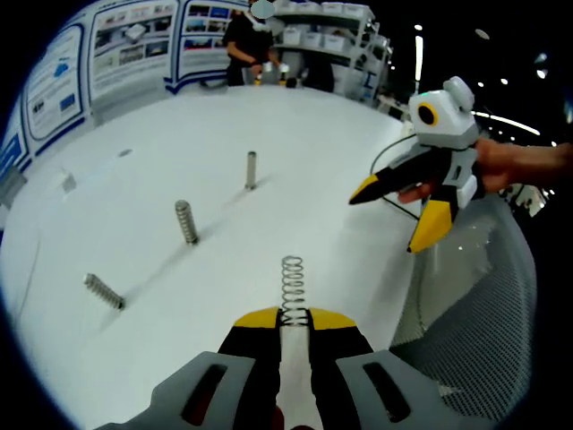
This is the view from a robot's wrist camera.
I'd like the distance from the camera to the spot at pixel (225,283). (in centimetres) Spell it out.
seventeen centimetres
Find the distance between the spot at pixel (361,241) and the camera. (in centimetres) Spell it out.
twenty-four centimetres
what is distance of the spot at pixel (195,242) to the camera
(in centimetres) Spell it out.
twenty centimetres
In this picture, how far from the camera is the spot at pixel (397,326) in centimetres? Spell it out.
sixteen centimetres
distance from camera to the spot at pixel (282,107) in centimetres? Spell it out.
sixty-six centimetres
Is the spot at pixel (138,211) nearer to the point the photo was taken from than the spot at pixel (152,277)? (yes/no)
no
